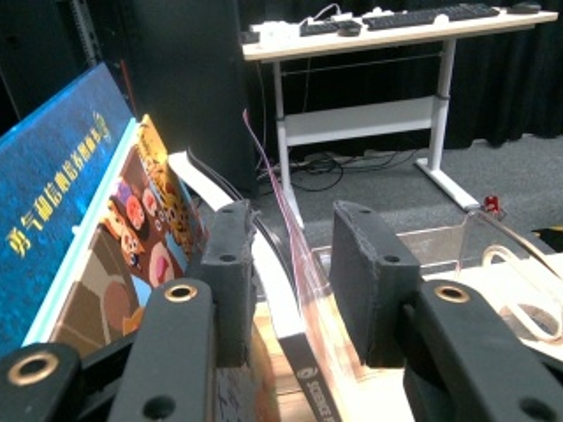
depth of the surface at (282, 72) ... 1734 millimetres
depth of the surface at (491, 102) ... 2130 millimetres
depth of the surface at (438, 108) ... 1763 millimetres
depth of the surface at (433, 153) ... 1862 millimetres
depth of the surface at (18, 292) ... 97 millimetres
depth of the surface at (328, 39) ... 1293 millimetres
